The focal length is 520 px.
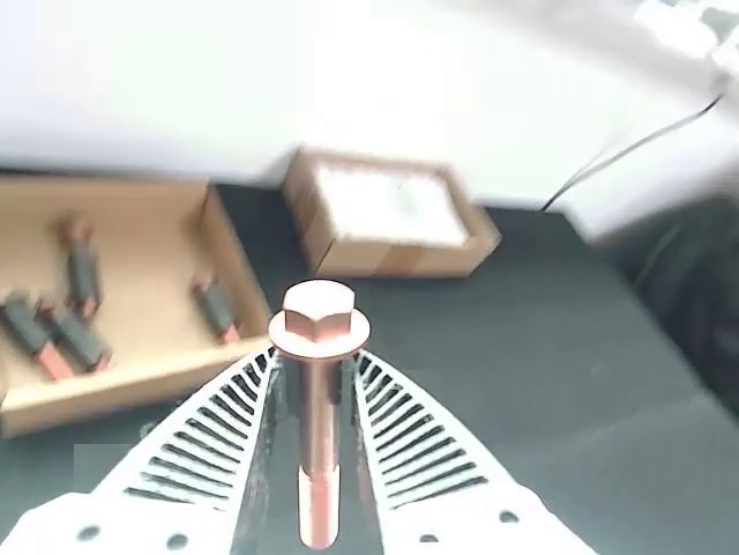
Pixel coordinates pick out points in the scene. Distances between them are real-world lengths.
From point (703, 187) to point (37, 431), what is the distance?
2.909 feet

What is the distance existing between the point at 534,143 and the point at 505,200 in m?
0.086

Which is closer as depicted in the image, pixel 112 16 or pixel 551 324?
pixel 112 16

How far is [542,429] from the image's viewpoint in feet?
1.539

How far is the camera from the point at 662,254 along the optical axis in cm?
86.6

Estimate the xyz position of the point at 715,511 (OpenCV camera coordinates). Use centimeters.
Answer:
(34.5, 23.2, 50.5)

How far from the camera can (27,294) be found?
32.5cm

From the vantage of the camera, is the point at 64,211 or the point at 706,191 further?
the point at 706,191

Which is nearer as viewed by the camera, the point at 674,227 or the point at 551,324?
the point at 551,324

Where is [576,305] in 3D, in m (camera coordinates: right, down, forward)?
(0.255, 0.040, 0.617)

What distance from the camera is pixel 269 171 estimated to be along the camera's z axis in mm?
483

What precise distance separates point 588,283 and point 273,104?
45.1 centimetres

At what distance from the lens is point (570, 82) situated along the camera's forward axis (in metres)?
0.525

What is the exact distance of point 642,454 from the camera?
50.6cm

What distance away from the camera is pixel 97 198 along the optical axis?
0.370 meters

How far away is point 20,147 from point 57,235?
0.266 feet

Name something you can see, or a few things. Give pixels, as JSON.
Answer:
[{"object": "bolt", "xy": [319, 327]}]

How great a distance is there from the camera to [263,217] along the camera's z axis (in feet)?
1.508
